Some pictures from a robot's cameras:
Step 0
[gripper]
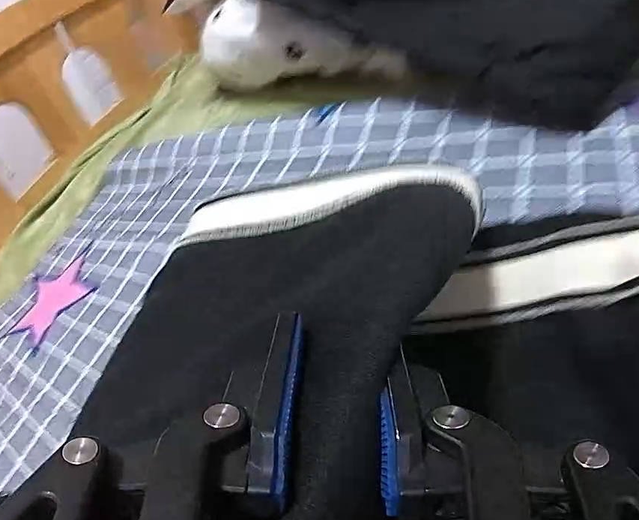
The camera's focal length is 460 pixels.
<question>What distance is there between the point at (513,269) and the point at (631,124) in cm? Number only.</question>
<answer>21</answer>
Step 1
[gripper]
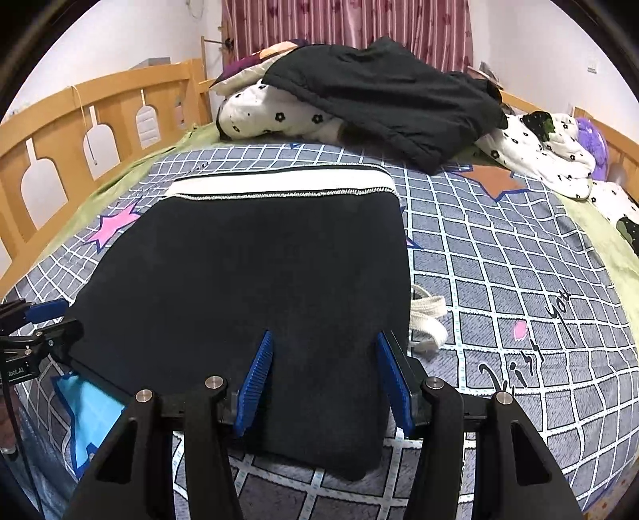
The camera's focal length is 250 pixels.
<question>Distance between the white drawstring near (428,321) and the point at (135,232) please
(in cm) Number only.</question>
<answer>31</answer>
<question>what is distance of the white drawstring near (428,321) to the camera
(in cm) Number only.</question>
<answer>15</answer>
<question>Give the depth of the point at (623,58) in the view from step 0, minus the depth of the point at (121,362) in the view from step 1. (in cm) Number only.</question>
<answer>19</answer>
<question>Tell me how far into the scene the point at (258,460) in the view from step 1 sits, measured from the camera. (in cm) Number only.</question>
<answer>11</answer>
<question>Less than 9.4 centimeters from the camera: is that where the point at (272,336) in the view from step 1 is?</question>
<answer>nope</answer>
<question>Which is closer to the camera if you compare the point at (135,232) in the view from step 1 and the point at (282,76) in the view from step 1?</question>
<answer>point at (135,232) in the view from step 1</answer>
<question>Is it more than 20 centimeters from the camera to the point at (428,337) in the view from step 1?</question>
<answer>nope</answer>
